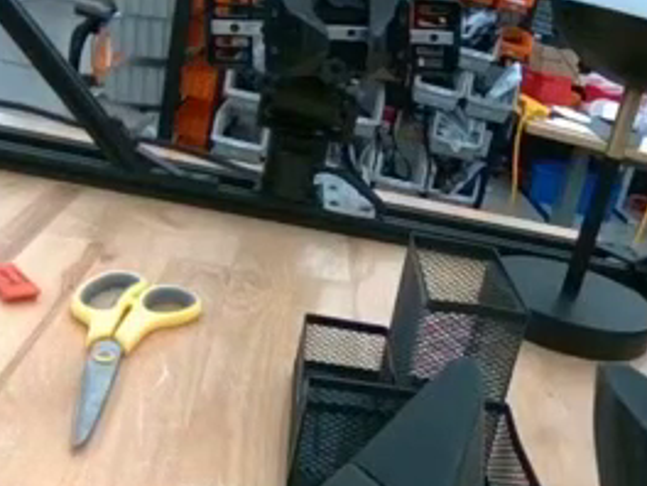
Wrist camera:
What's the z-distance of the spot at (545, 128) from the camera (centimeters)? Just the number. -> 236.4
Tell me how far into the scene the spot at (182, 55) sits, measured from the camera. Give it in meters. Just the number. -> 2.782
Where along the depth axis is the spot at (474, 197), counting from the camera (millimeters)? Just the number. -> 2441
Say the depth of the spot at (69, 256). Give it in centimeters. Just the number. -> 59.6
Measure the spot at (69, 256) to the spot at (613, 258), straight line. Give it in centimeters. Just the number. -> 52.5
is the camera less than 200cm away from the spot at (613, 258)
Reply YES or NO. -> YES
